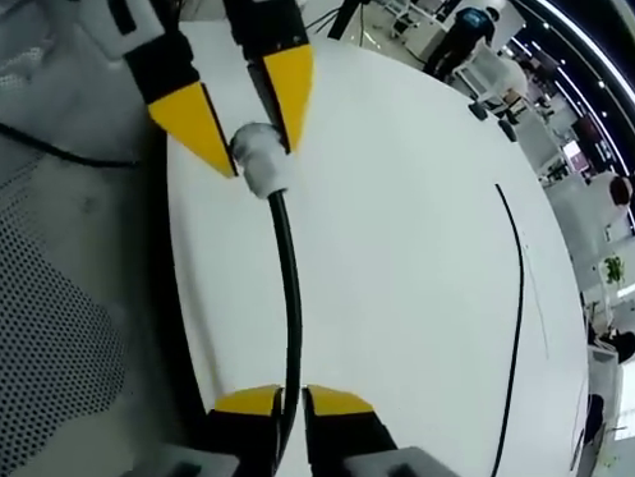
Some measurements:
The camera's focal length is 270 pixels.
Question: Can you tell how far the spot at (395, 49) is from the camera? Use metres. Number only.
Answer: 3.211

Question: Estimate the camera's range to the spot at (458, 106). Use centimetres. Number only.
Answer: 58.6

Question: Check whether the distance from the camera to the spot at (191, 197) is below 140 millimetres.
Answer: no

